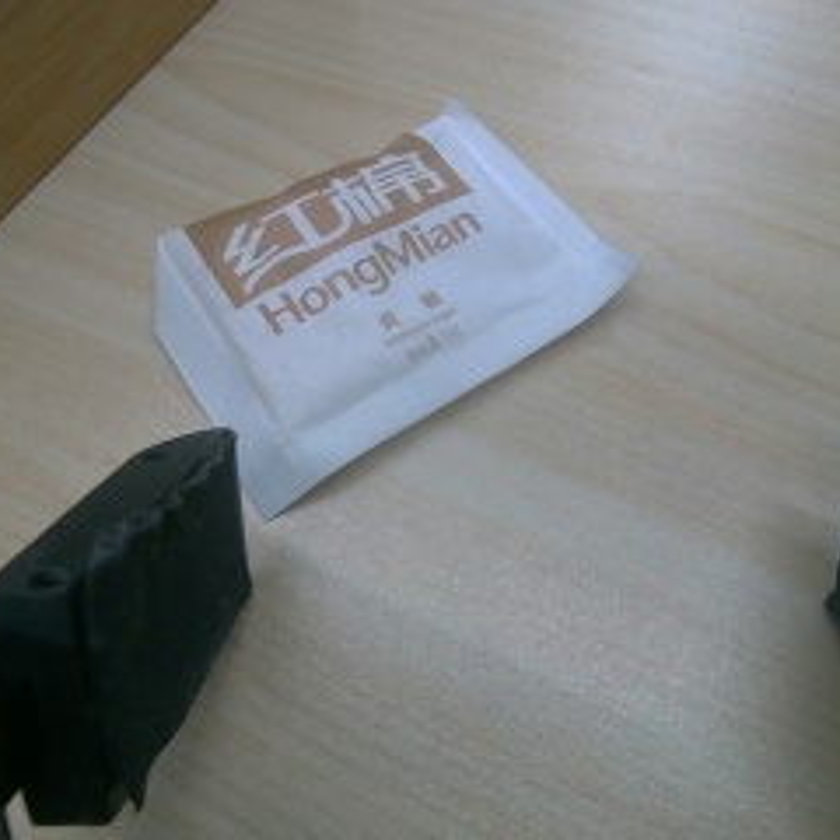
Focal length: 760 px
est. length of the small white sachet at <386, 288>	7cm
